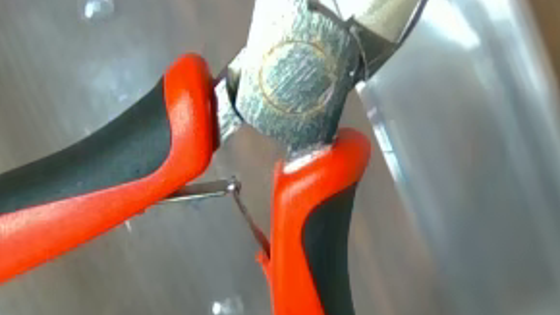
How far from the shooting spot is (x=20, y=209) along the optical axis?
0.263 ft

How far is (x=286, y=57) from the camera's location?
7.4 cm

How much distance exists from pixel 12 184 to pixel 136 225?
150 millimetres

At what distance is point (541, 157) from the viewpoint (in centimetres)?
25.4

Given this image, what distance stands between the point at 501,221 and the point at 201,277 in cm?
12.2

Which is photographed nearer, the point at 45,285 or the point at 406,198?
the point at 45,285

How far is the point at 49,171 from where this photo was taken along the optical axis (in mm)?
81

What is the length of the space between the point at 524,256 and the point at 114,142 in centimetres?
21.5

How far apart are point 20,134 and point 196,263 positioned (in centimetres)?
7.7

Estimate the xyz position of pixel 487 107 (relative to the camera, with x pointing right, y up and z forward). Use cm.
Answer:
(8.5, 2.0, 25.2)

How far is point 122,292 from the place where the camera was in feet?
0.746

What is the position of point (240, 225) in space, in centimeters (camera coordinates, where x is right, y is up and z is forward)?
(-1.4, -2.5, 23.5)

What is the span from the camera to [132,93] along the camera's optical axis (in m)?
0.232

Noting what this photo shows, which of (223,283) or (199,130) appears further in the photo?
(223,283)

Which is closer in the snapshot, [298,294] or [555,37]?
[298,294]

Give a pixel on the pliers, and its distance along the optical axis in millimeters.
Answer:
[284,93], 75 millimeters

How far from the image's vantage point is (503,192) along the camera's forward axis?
0.251 m

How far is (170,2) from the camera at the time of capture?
0.235m
